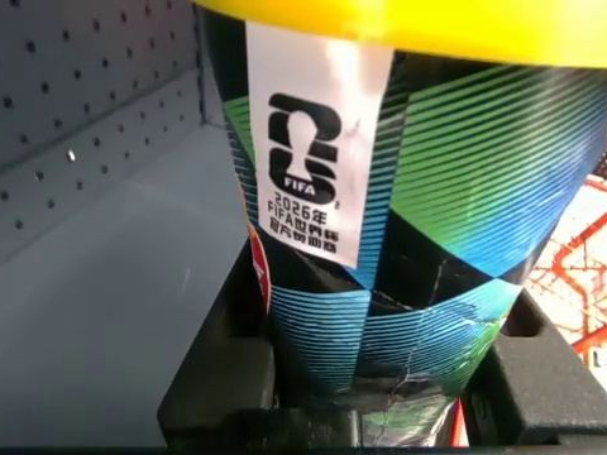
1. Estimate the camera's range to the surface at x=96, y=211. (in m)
Approx. 0.268 meters
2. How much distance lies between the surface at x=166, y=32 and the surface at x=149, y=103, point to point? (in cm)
Approx. 4.8 centimeters
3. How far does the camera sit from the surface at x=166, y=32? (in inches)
Approx. 11.3 inches
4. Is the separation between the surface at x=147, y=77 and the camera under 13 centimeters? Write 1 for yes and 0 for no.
0
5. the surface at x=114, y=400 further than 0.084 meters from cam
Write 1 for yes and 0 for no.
1
